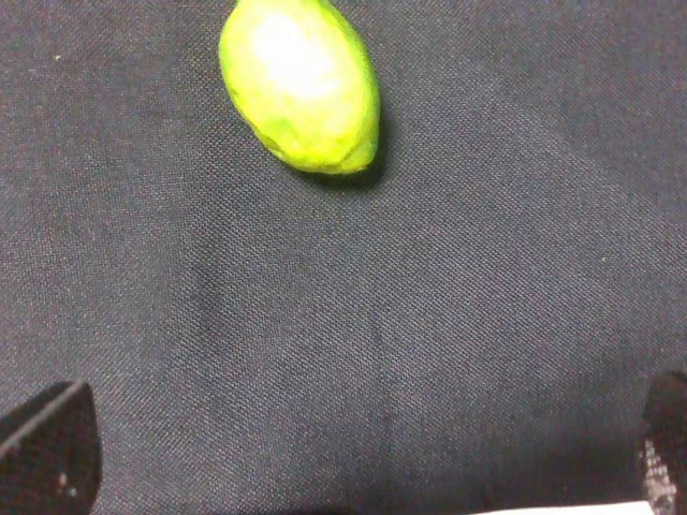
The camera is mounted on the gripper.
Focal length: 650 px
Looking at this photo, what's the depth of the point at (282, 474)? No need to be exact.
The point at (282, 474) sits about 0.32 m away.
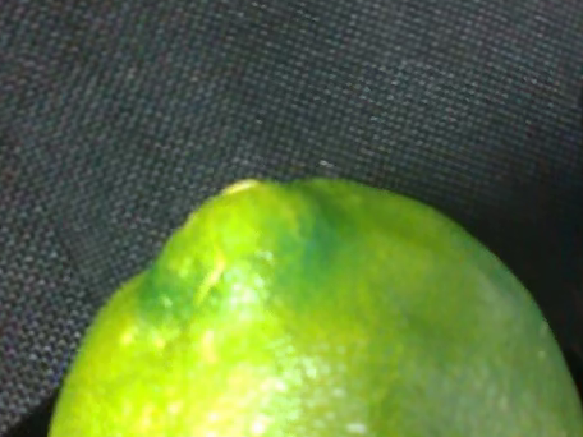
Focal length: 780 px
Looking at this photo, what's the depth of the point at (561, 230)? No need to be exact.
The point at (561, 230) sits about 0.17 m away.
